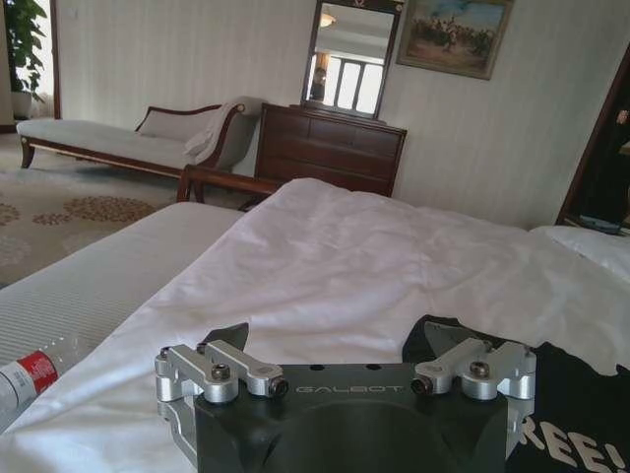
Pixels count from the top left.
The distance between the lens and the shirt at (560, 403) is 0.553 m.
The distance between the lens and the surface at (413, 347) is 0.592 m.
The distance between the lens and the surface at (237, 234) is 0.917 m.
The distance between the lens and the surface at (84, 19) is 3.472 m.
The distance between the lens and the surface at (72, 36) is 3.528 m.
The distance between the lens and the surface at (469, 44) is 3.189 m.
